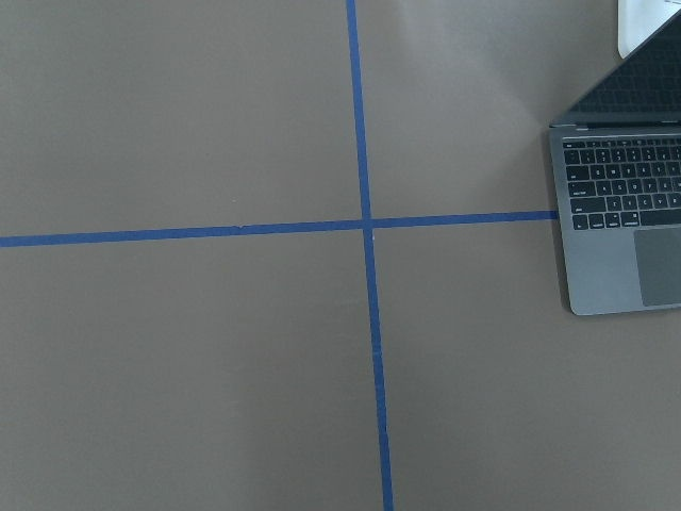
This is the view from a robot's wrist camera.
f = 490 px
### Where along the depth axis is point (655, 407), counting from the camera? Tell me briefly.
21.4 inches or so.

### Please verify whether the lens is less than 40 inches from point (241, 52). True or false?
true

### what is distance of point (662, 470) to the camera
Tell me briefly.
21.1 inches or so.

